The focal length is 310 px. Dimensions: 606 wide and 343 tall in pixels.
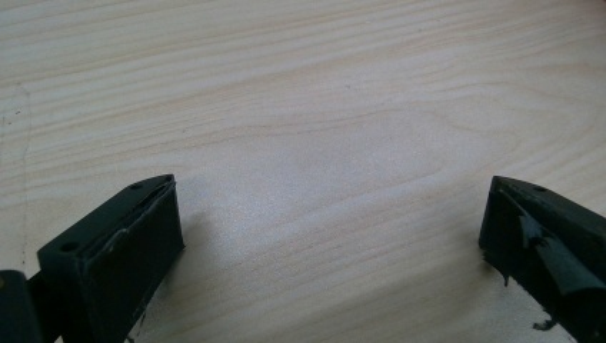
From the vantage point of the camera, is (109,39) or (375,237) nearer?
(375,237)

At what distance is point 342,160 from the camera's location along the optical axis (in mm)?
111

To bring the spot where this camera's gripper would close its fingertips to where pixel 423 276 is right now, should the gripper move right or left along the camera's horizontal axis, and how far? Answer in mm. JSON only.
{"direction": "right", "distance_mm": 27}

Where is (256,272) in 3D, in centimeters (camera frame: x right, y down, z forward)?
(-1.4, 3.1, 9.5)

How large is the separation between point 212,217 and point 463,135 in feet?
0.31

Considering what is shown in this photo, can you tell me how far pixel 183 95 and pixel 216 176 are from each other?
3.9 cm

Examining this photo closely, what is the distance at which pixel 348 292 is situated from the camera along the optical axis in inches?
3.63

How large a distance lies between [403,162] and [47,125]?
13.3 centimetres

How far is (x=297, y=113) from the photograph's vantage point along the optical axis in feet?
0.39

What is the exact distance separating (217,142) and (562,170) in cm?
12.4

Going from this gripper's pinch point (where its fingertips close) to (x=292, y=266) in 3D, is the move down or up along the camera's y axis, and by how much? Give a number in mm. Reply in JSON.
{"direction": "down", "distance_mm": 22}

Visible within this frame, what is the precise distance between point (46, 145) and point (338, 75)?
11.3 cm

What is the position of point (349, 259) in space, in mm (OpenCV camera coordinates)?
(14, 27, 96)

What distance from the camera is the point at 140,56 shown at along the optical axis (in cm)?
13.1

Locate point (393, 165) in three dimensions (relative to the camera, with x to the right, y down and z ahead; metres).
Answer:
(0.032, -0.002, 0.111)

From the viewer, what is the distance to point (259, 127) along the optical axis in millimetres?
117

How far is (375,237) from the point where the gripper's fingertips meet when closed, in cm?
2.4

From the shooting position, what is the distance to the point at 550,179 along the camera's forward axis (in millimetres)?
109

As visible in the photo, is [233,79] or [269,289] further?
[233,79]

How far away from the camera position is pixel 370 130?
11.6 cm

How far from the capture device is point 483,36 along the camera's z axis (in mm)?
138

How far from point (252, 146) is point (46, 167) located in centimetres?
7.3

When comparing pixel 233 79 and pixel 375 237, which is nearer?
pixel 375 237

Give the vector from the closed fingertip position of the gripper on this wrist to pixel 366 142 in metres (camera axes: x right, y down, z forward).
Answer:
(0.014, -0.018, 0.001)

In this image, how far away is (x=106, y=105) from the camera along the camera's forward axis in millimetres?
120
